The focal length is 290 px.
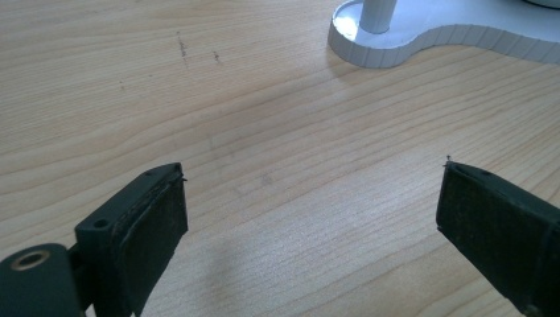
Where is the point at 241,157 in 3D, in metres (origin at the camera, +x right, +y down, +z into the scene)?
(-0.021, -0.001, 0.153)

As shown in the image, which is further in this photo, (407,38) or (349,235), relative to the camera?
(407,38)

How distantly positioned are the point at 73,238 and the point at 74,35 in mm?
160

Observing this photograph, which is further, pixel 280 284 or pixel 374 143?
pixel 374 143

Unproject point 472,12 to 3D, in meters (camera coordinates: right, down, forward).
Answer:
(0.134, -0.102, 0.198)

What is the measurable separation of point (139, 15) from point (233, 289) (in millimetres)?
215

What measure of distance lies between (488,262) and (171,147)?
14.5 centimetres

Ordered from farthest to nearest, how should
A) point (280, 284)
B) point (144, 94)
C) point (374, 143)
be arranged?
point (144, 94) → point (374, 143) → point (280, 284)

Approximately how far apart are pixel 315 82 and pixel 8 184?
177 mm

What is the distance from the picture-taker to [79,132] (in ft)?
0.54

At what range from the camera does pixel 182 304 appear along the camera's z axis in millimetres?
117

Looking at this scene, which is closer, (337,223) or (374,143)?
(337,223)

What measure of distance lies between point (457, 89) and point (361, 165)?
88 mm

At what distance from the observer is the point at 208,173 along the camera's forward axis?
5.85 inches

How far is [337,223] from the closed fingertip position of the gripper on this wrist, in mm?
35

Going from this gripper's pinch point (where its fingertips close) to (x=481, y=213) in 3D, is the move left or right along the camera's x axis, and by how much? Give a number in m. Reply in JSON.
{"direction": "right", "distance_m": 0.042}

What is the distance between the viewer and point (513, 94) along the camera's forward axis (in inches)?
6.94

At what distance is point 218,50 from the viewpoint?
199 millimetres

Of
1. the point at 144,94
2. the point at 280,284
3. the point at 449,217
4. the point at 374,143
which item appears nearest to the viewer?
the point at 449,217

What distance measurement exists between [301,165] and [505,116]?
125 millimetres

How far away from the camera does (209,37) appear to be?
20.7 centimetres

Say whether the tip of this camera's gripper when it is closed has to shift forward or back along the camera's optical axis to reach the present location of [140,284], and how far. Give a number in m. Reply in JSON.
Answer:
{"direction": "back", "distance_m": 0.047}

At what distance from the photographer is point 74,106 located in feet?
0.57

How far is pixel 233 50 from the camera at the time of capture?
0.20 metres

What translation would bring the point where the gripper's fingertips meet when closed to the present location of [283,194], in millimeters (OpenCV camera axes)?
(-8, 10, 29)

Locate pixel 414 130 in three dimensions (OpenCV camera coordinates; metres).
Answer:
(0.076, -0.016, 0.162)

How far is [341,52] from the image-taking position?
0.19m
